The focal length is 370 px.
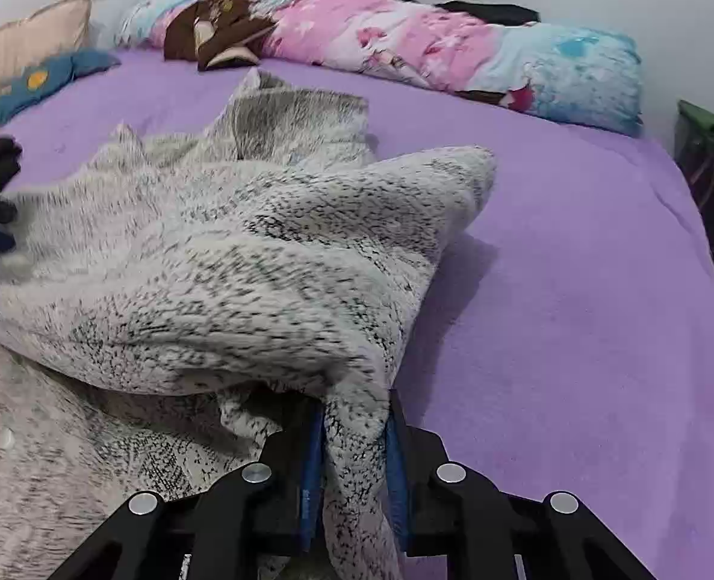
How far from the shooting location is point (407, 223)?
0.563 feet

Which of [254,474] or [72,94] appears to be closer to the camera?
[254,474]

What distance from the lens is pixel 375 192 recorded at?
6.75 inches

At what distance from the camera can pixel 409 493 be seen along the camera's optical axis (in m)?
0.070

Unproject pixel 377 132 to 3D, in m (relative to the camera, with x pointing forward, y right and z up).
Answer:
(0.495, 0.028, 0.224)

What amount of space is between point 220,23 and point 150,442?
112.2 centimetres

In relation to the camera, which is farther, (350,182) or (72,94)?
(72,94)

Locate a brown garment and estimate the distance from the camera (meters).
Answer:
[214,33], 0.801 meters

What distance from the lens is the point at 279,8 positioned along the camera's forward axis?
32.52 inches

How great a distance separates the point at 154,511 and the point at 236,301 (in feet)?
0.227

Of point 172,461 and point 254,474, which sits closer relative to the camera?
point 254,474

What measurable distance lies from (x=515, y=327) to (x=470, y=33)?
760mm

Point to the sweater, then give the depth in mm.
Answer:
(238, 249), 126 mm

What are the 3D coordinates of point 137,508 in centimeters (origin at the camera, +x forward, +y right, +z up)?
(5.7, -4.6, -4.5)

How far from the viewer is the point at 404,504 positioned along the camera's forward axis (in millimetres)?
69

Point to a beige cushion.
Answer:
(27, 45)

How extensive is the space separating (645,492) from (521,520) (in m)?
0.158

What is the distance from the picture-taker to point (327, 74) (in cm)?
71.5

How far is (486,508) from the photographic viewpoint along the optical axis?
6.1cm

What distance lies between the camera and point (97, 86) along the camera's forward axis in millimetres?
773

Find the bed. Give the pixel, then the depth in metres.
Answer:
[599,304], 0.256 metres
